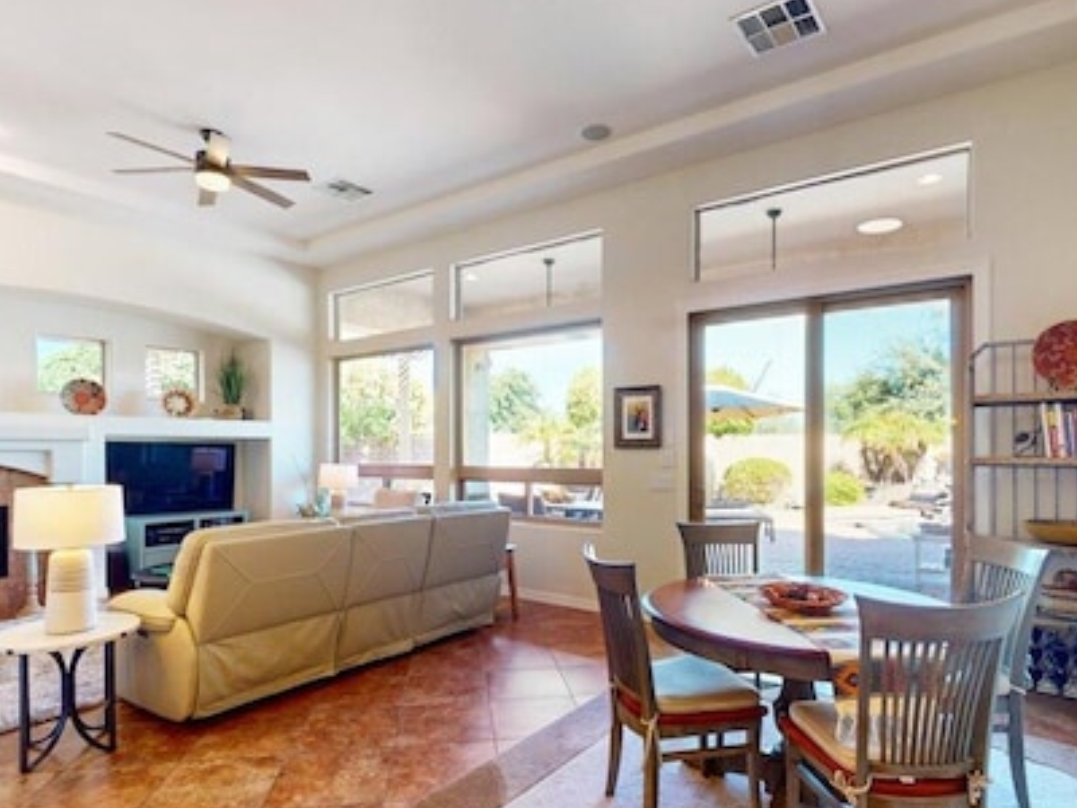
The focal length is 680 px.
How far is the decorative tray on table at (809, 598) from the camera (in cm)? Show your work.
Endpoints: (760, 587), (846, 600)
True size ≈ 34.3 cm
Size in pixels = √((846 − 760)² + (600 − 587)²) = 87 px
Distance from the camera = focal length × true size / size in pixels = 680 × 34.3 / 87 = 268.1 cm
